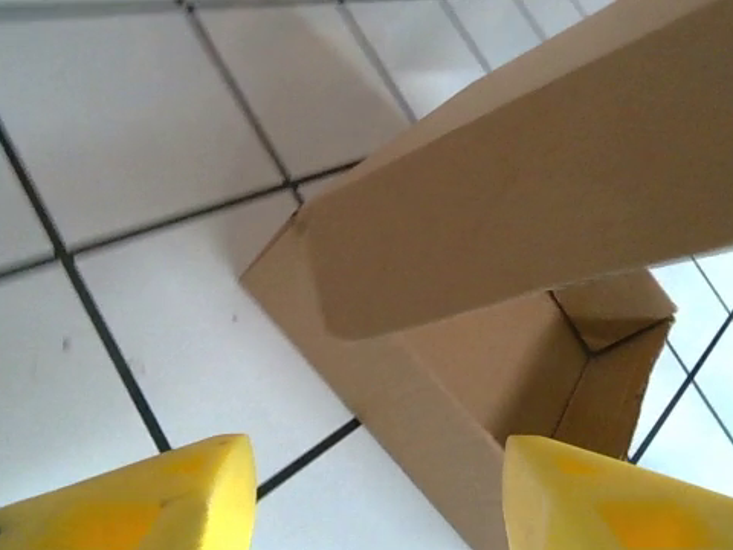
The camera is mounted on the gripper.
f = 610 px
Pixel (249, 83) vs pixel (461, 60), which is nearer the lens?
pixel (249, 83)
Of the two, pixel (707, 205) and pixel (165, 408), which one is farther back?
pixel (165, 408)
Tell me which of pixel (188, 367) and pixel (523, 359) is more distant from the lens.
pixel (523, 359)
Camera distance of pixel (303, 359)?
9.2 in
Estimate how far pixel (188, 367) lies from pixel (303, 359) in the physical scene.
1.8 in
